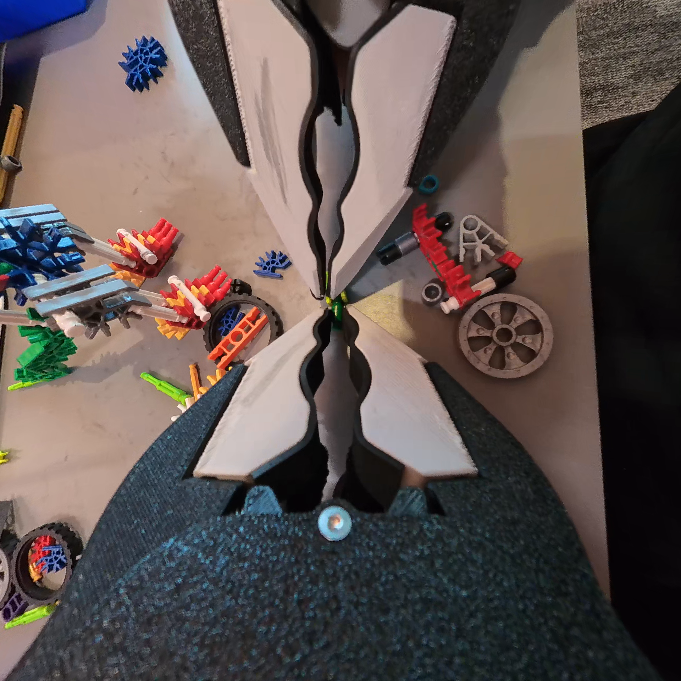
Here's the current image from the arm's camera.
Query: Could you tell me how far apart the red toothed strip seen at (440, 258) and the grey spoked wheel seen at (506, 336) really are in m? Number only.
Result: 0.047
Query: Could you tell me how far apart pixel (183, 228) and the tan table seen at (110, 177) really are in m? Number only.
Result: 0.081
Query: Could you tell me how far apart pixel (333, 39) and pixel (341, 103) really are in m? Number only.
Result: 0.019
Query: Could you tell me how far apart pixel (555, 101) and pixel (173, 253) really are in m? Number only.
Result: 0.226
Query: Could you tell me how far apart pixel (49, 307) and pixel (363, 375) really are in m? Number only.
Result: 0.116
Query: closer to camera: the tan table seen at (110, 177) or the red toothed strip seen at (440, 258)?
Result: red toothed strip
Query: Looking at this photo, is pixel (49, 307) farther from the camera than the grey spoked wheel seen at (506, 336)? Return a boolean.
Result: false
